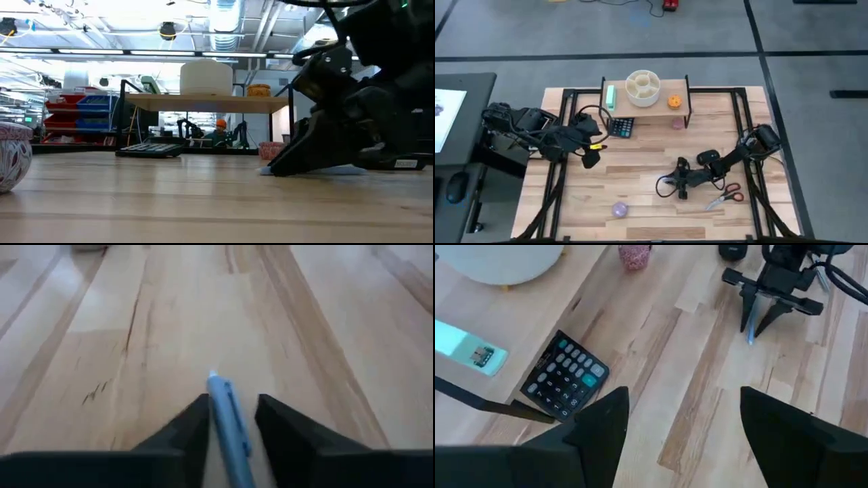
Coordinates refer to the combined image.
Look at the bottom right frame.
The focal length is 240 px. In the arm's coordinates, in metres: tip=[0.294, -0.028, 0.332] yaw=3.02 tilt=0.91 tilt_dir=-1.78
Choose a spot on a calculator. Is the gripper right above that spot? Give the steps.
Calculator: pixel (566, 377)
Where the gripper would land: (651, 474)
Offset right in the picture ≈ -0.153 m
Offset up in the picture ≈ 0.147 m
Picture right, in the arm's axes = (cos(yaw), sin(yaw)) = (cos(3.02), sin(3.02)) = (-0.993, 0.121)
Picture up, in the arm's axes = (-sin(yaw), cos(yaw)) = (-0.121, -0.993)
Move = offset right × picture right + offset up × picture up = -0.153 × (-0.993, 0.121) + 0.147 × (-0.121, -0.993) = (0.134, -0.164) m
Target = tip + move = (0.294, -0.028) + (0.134, -0.164) = (0.428, -0.192) m
Distance to move = √(0.134² + (-0.164)²) = 0.212 m
Lined up (within 0.02 m)? 0.212 ≥ 0.02, so no
